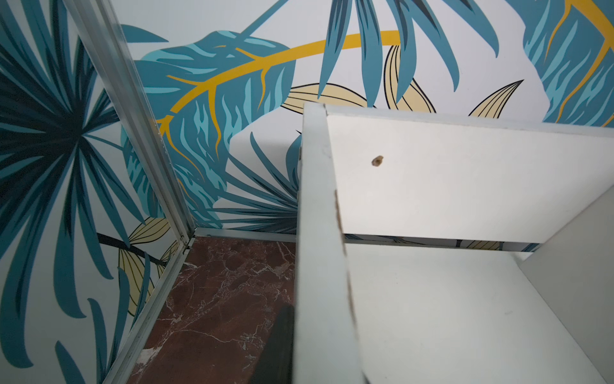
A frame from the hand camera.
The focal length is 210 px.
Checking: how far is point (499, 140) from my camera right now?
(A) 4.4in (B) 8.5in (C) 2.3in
(A)
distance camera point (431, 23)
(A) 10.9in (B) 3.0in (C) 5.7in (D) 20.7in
(A)
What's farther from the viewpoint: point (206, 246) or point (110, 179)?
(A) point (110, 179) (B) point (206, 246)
(B)
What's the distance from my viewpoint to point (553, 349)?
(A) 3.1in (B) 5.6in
(B)
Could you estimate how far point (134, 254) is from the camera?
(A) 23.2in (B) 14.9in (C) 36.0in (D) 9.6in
(B)
